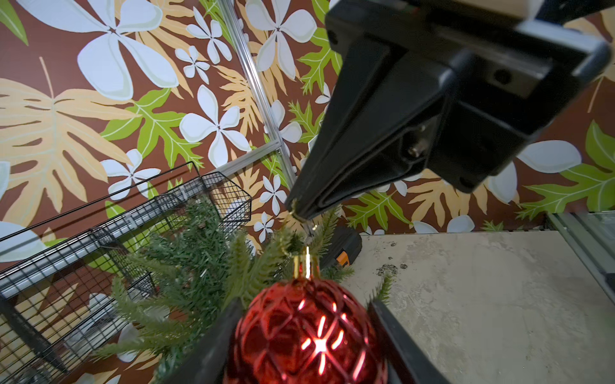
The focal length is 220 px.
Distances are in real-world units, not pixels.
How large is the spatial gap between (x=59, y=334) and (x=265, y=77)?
2.536ft

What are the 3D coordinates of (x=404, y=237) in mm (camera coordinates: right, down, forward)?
(313, 141, 684)

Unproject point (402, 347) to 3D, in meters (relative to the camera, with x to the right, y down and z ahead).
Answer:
(0.028, 0.042, 0.061)

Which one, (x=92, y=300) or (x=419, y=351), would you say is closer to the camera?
(x=419, y=351)

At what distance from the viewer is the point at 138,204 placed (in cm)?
45.2

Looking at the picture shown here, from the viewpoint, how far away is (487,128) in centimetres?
8.7

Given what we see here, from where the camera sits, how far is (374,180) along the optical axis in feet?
0.393

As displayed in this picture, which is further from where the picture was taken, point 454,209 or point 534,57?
point 454,209

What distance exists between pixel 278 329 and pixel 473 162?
0.111m

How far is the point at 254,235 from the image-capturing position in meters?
0.708

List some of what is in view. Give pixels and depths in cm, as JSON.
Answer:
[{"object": "red lattice bauble", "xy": [306, 332], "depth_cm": 6.2}]

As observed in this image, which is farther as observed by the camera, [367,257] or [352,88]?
[367,257]

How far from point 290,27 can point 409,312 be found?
2.570ft

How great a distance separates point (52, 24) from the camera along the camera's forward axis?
0.376 metres

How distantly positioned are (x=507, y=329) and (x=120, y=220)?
28.23 inches

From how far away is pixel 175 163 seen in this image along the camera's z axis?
1.716 feet

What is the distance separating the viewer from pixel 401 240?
26.64 inches

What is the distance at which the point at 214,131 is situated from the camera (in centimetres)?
62.7
